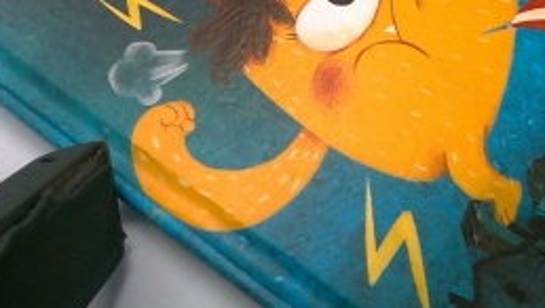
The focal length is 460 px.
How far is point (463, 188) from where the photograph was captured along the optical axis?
87 millimetres

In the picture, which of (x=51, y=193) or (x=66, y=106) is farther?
(x=66, y=106)

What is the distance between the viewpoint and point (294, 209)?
85 mm

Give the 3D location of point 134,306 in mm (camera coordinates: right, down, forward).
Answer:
(-26, 29, 89)

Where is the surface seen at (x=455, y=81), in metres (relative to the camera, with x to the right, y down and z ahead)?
(0.040, -0.016, 0.097)

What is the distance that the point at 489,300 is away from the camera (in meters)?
0.078

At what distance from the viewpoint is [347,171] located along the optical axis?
88mm

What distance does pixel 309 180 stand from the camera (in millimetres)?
87

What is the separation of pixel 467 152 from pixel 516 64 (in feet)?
0.088

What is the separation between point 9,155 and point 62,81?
0.019 m

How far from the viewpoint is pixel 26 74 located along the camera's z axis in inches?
3.83

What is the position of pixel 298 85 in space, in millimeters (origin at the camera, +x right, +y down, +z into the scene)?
(6, -14, 96)

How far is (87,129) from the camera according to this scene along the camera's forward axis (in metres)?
0.092

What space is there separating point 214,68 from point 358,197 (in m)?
0.040

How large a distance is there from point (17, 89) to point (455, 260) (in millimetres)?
91

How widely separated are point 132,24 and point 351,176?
0.188 ft

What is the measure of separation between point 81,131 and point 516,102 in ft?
0.294

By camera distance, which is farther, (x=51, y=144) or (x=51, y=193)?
(x=51, y=144)

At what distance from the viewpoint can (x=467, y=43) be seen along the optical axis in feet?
0.332

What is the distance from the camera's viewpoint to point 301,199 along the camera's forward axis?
86 millimetres

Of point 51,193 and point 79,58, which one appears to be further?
point 79,58
